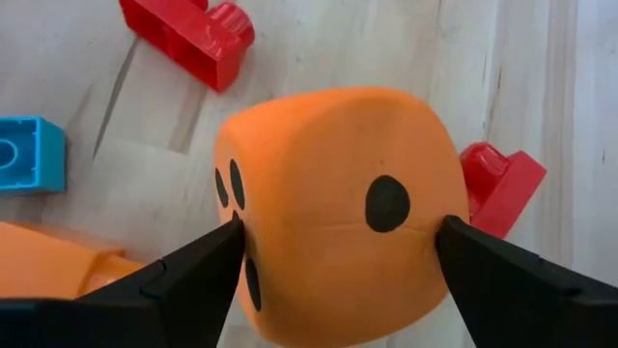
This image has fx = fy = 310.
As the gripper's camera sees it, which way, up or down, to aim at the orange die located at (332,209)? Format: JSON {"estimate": "up"}
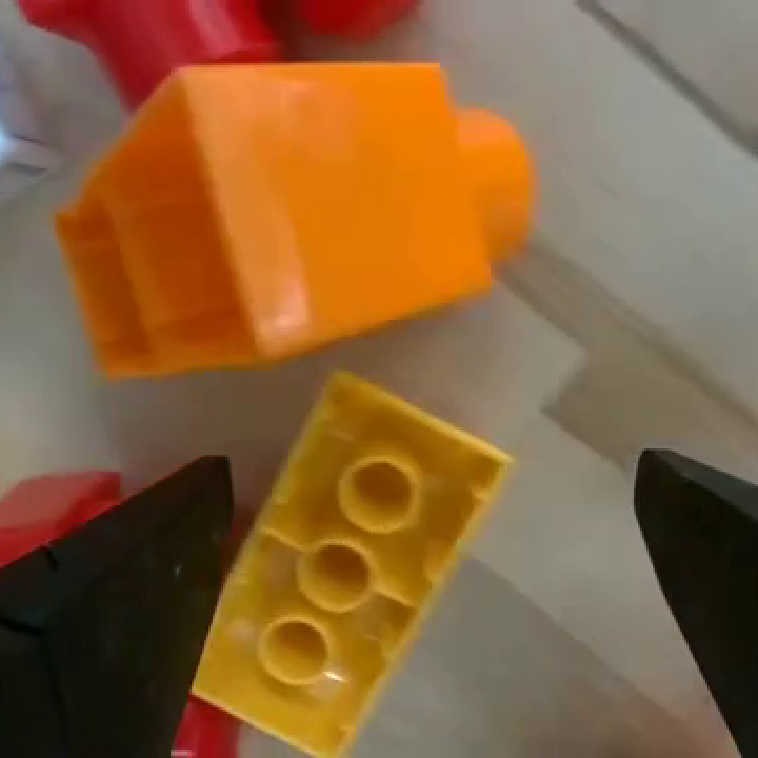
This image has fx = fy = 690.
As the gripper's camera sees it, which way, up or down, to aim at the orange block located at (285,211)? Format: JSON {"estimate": "up"}
